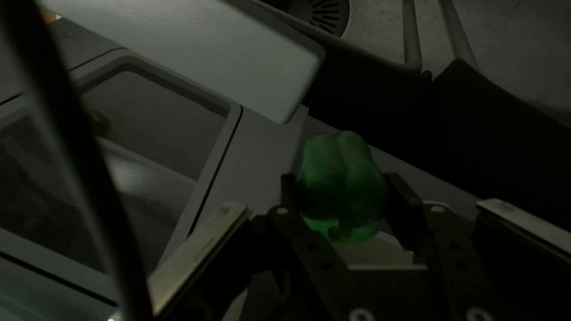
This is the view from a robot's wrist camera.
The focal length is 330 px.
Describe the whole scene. The scene is dimly lit, with a green, lobed object that looks like a bell pepper between the dark fingers of a gripper. To the left are grey panels, one with a dark, window-like area with rounded corners, and a pale slab juts in from above. Very dark surfaces fill much of the right side, with a lighter grey area at the top right.
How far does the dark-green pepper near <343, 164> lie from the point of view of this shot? 15.9 cm
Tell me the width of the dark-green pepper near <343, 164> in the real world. 4.3 cm
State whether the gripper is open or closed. Partly closed, around an object
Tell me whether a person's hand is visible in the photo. No, there is no person's hand in view.
